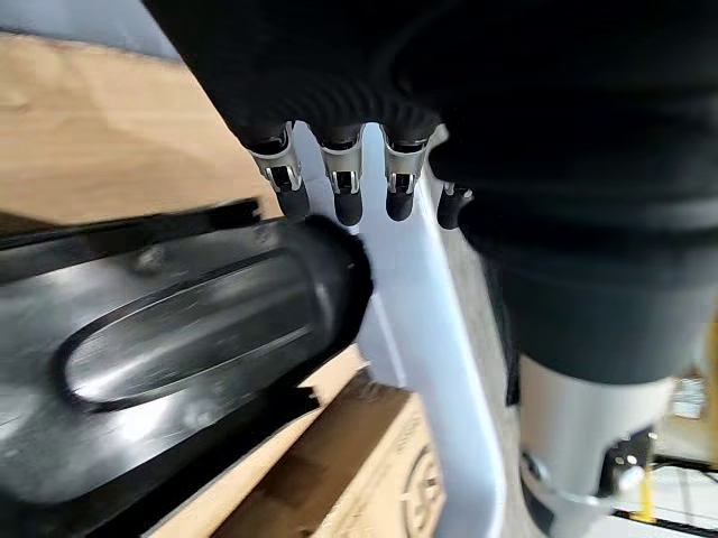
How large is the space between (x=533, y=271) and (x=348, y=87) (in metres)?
0.05

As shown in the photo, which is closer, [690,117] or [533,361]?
[690,117]

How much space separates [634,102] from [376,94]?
4.3cm

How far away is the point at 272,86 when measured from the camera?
7.2 cm

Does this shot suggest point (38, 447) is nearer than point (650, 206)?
No

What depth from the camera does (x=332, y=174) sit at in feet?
0.53

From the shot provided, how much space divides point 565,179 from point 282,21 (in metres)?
0.05

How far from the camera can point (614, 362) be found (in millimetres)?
62

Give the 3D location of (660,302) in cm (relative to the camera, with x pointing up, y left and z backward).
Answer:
(-0.2, -4.5, -5.4)

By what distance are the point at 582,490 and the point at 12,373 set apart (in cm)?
19.9

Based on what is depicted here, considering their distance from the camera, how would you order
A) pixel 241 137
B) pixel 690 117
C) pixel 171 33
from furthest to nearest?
pixel 241 137
pixel 171 33
pixel 690 117

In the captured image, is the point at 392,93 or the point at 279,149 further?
the point at 279,149

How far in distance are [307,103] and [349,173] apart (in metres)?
0.09

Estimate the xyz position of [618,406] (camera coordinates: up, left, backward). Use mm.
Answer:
(-22, -48, -67)

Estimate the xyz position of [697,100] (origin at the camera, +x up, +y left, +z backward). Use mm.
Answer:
(22, -39, -41)

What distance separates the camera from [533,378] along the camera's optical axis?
0.245 ft

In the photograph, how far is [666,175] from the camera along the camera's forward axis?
1.78 inches

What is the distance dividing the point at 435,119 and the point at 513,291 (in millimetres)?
51

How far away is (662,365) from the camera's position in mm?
61

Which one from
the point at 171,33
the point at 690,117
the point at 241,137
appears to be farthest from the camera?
the point at 241,137

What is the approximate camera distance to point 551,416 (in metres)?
0.07

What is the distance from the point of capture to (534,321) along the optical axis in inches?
2.63

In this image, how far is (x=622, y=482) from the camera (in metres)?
0.07
